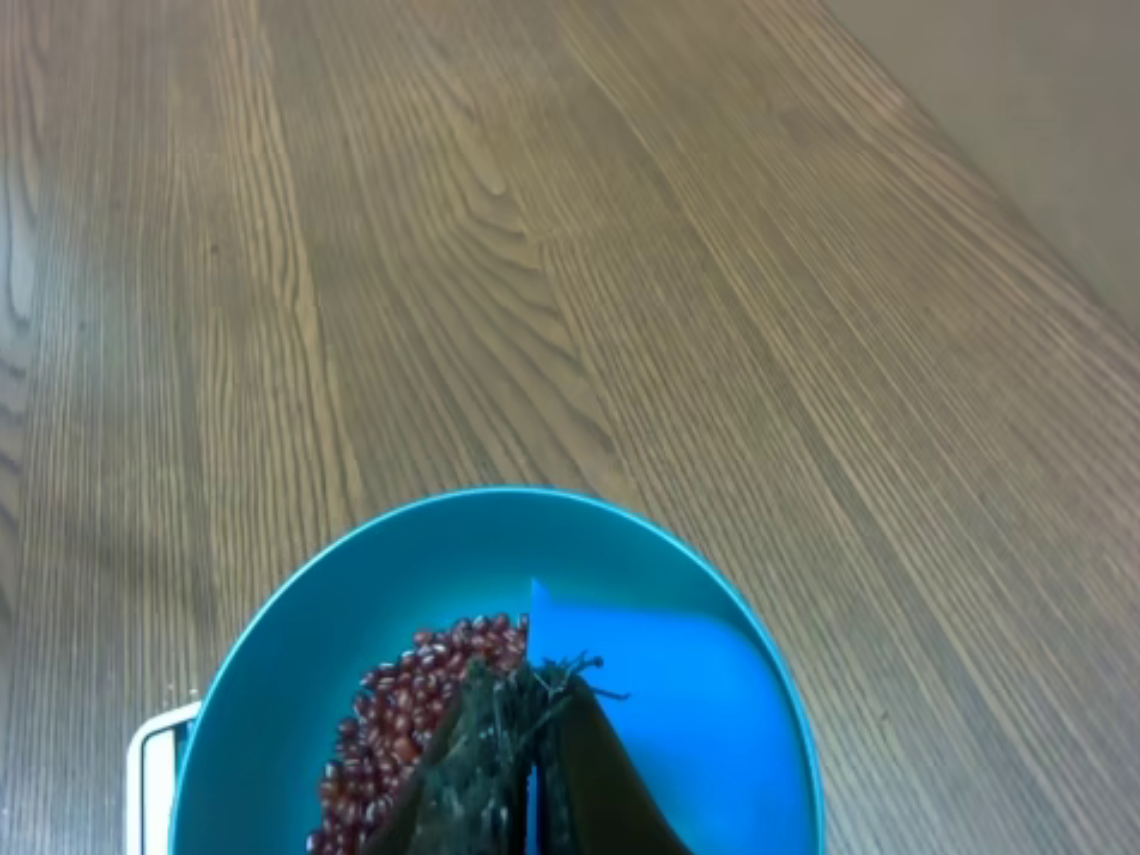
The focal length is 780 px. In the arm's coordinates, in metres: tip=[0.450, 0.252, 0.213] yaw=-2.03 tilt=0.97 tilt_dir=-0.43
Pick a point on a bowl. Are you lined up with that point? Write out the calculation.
Bowl: pixel (441, 561)
Spot straight below the gripper: (571, 833)
Offset right in the image ≈ -0.043 m
Offset up in the image ≈ 0.077 m
Image right, in the arm's axes = (cos(yaw), sin(yaw)) = (cos(-2.03), sin(-2.03)) = (-0.443, -0.896)
Image up, in the arm's axes = (-sin(yaw), cos(yaw)) = (0.896, -0.443)
Move = offset right · image right + offset up · image up = -0.043 · (-0.443, -0.896) + 0.077 · (0.896, -0.443) = (0.088, 0.004) m
Target = tip + move = (0.450, 0.252) + (0.088, 0.004) = (0.538, 0.256) m
Length of the move = √(0.088² + 0.004²) = 0.088 m
Lined up (within 0.02 m)? 0.088 ≥ 0.02, so no
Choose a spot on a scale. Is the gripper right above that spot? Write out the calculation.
Scale: pixel (159, 743)
Spot straight below the gripper: (571, 833)
Offset right in the image ≈ -0.158 m
Offset up in the image ≈ 0.028 m
Image right, in the arm's axes = (cos(yaw), sin(yaw)) = (cos(-2.03), sin(-2.03)) = (-0.443, -0.896)
Image up, in the arm's axes = (-sin(yaw), cos(yaw)) = (0.896, -0.443)
Move = offset right · image right + offset up · image up = -0.158 · (-0.443, -0.896) + 0.028 · (0.896, -0.443) = (0.095, 0.129) m
Target = tip + move = (0.450, 0.252) + (0.095, 0.129) = (0.545, 0.381) m
Length of the move = √(0.095² + 0.129²) = 0.160 m
Lined up (within 0.02 m)? 0.160 ≥ 0.02, so no
